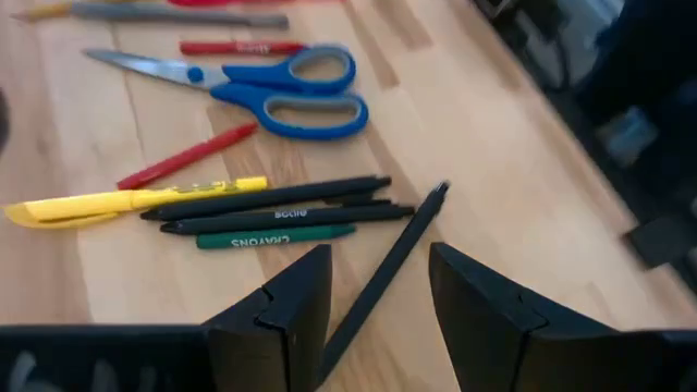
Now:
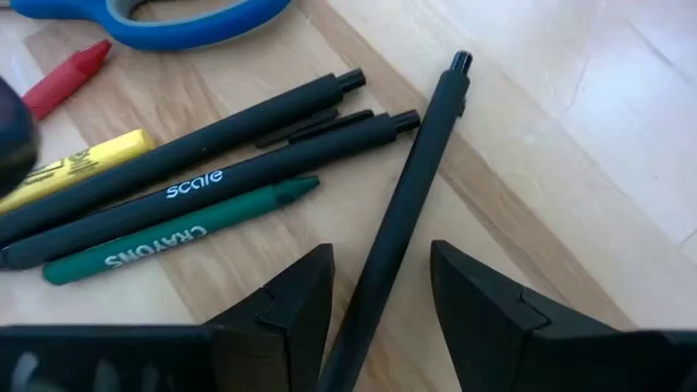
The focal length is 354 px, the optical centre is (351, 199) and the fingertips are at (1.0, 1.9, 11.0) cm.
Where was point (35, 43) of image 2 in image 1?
[211, 111]
